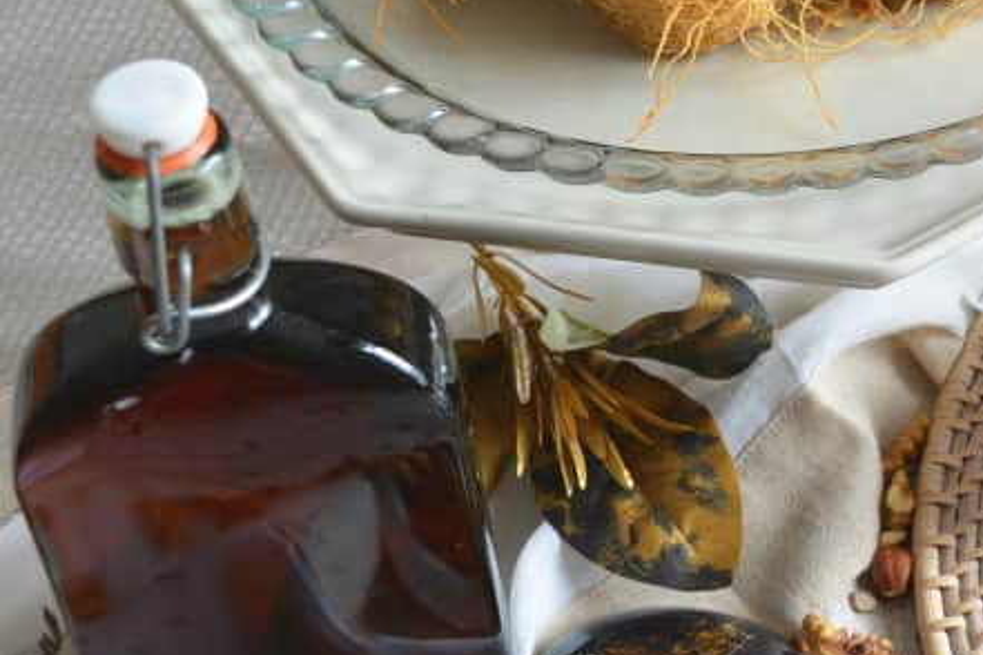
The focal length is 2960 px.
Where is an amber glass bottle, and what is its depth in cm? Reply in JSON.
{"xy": [244, 468], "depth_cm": 69.5}
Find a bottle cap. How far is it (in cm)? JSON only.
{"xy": [150, 110], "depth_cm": 61.3}
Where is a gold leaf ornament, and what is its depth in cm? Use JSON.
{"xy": [658, 493], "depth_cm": 79.1}
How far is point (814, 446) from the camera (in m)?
0.81
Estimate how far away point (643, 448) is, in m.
0.80
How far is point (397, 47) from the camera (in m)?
0.76
